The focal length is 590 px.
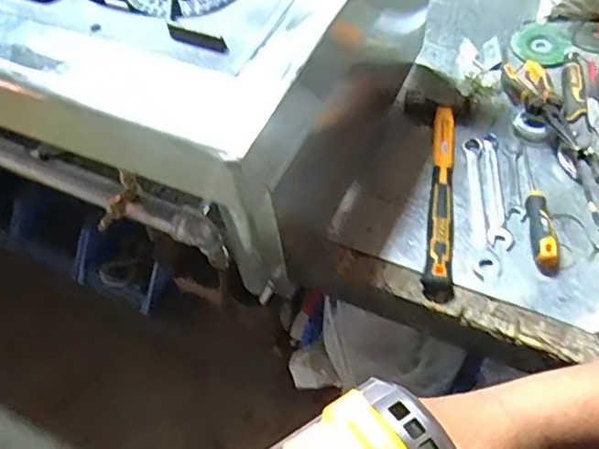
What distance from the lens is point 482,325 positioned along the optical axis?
65.8 cm

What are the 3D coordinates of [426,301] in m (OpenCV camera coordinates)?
(0.144, 0.088, 0.672)

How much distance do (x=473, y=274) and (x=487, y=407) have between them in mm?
417

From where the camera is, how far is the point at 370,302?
28.41 inches

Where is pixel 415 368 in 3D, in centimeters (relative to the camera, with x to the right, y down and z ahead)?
(19.3, 24.0, 98.3)

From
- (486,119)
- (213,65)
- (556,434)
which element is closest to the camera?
(556,434)

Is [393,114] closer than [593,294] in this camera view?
No

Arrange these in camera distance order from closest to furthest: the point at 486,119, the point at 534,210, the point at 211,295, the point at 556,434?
the point at 556,434
the point at 534,210
the point at 486,119
the point at 211,295

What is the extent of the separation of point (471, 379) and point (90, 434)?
2.920ft

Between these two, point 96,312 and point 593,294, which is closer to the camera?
point 593,294

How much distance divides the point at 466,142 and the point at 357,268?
245 mm

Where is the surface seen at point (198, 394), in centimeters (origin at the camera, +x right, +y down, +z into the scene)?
(-23.3, 39.0, 135.8)

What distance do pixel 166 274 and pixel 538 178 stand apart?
0.81 meters

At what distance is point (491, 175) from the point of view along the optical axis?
2.519 ft

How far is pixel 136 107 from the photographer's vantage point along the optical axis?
1.538 ft

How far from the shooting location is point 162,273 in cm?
128.4

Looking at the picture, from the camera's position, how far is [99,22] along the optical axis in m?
0.52

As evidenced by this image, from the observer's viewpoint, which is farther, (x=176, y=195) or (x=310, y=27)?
(x=176, y=195)

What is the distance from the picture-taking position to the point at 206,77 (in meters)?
0.47

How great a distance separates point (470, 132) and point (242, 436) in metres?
0.89

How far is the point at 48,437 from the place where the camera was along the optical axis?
1.37 meters

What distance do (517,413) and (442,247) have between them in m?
0.41

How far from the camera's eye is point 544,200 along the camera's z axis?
0.72 m
